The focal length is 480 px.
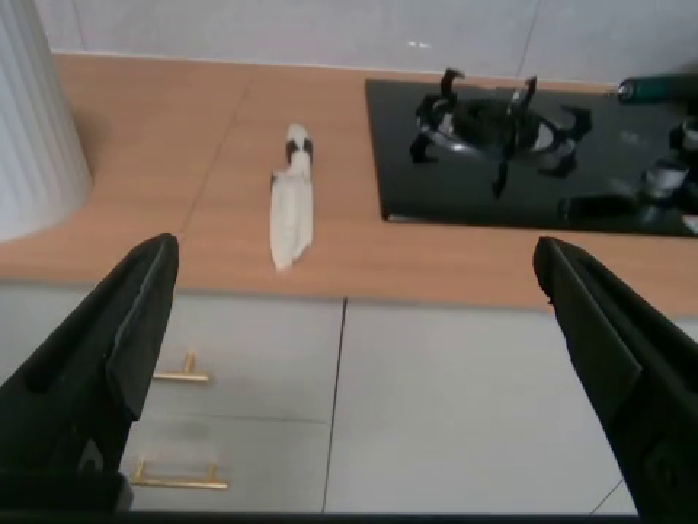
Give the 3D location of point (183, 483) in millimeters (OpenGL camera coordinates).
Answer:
(-226, -301, -632)

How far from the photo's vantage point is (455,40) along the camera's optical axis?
2.764ft

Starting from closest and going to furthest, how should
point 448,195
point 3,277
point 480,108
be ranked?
point 3,277, point 448,195, point 480,108

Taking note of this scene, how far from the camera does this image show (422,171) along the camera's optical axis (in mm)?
552

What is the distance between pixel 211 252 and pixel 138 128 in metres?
0.288

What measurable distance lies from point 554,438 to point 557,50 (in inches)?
25.95

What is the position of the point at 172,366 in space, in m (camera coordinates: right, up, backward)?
(-0.182, -0.106, -0.475)

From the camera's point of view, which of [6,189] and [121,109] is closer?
[6,189]

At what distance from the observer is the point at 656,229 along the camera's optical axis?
49.9cm

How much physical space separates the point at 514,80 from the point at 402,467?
2.269 feet

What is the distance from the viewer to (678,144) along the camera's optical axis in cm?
68.4

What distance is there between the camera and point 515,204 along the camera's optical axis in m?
0.511

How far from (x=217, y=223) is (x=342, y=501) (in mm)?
477

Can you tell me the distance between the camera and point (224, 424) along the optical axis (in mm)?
550

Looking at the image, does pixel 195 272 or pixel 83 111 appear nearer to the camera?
pixel 195 272

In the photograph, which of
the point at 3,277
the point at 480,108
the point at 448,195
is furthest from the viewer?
the point at 480,108

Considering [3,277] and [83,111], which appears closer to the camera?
[3,277]

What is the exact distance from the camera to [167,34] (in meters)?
0.824

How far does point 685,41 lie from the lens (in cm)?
85.8

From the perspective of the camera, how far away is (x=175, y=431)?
0.560m

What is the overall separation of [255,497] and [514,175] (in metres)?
0.562

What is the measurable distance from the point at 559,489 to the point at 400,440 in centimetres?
28.5

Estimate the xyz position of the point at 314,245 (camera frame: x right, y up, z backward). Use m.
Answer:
(-0.033, 0.015, -0.428)
